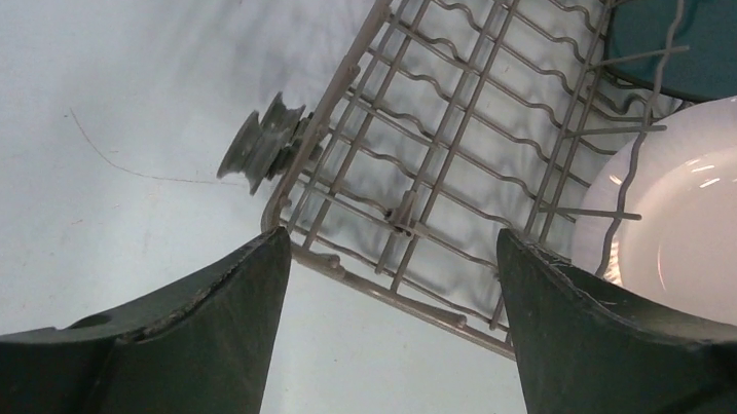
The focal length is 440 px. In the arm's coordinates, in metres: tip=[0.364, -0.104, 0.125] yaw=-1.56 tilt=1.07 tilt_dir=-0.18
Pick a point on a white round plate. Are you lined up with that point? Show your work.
White round plate: at (722, 255)
Spot straight below the gripper: (328, 247)
Gap right in the picture ~ 0.222 m
Gap up in the picture ~ -0.006 m
Picture right, in the arm's axes = (cos(yaw), sin(yaw)) = (cos(-1.56), sin(-1.56)) = (0.011, -1.000)
Picture up, in the arm's axes = (-sin(yaw), cos(yaw)) = (1.000, 0.011)
Move = gap right * picture right + gap up * picture up = 0.222 * (0.011, -1.000) + (-0.006) * (1.000, 0.011) = (-0.004, -0.222) m
New position = tip + move = (0.364, -0.104) + (-0.004, -0.222) = (0.360, -0.326) m
Distance to move = sqrt((-0.004)**2 + (-0.222)**2) = 0.222 m
Lined up (within 0.02 m)? 0.222 >= 0.02, so no
